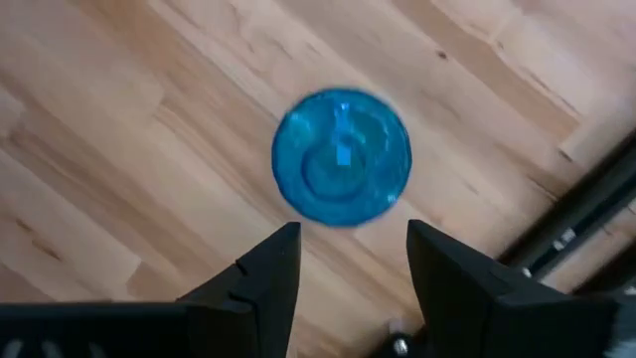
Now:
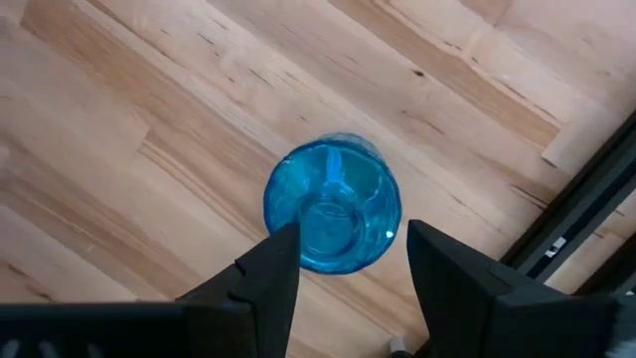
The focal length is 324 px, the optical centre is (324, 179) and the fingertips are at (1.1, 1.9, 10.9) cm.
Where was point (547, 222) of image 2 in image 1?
[556, 215]
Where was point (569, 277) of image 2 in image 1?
[574, 272]
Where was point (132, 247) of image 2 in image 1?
[140, 210]
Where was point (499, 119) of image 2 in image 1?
[519, 108]
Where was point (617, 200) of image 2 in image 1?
[629, 198]
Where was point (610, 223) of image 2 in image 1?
[620, 220]
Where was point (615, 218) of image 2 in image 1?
[626, 216]
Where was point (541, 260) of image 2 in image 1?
[547, 251]
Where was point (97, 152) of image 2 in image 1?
[113, 115]
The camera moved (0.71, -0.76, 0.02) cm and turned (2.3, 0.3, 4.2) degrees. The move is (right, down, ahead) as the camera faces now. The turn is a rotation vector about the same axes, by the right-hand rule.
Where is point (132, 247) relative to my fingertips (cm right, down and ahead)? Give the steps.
In image 1: (140, 210)
Lens distortion: small
Corrected for the turn = (140, 210) rotated by (-2.3, -0.3, -4.2) degrees = (140, 237)
Parallax in y = 237 − 247 = -10 px
Pixels from centre = 237 − 179 = 58 px
Depth = (focal length × move down − pixels from centre × move ahead) ÷ parallax = (324 × (-0.76) − 58 × 0.02) ÷ (-10) = (-246.24 − 1.16) ÷ (-10) = -247.4 ÷ (-10) = 24.7 cm
Right of the camera ≈ -14.8 cm
Down from the camera ≈ 5.2 cm
From the fingertips = (right, down, depth) − fingertips = (-14.8, 5.2, 24.7) − (1.1, 1.9, 10.9) = (-15.9, 3.3, 13.8) cm
Between the fingers? no
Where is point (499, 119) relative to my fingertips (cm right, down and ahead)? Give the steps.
In image 1: (519, 108)
Lens distortion: small
Corrected for the turn = (519, 108) rotated by (-2.3, -0.3, -4.2) degrees = (510, 108)
Parallax in x = 510 − 499 = 11 px
Pixels from centre = 510 − 324 = 186 px
Depth = (focal length × move right − pixels from centre × move ahead) ÷ parallax = (324 × 0.71 − 186 × 0.02) ÷ 11 = (230.04 − 3.72) ÷ 11 = 226.32 ÷ 11 = 20.6 cm
Right of the camera = (x − centre x) × depth ÷ focal length = (499 − 324) × 20.6 ÷ 324 = 11.1 cm
Down from the camera = (y − centre y) × depth ÷ focal length = (119 − 179) × 20.6 ÷ 324 = -3.8 cm
From the fingertips = (right, down, depth) − fingertips = (11.1, -3.8, 20.6) − (1.1, 1.9, 10.9) = (10.0, -5.7, 9.7) cm
Between the fingers? no
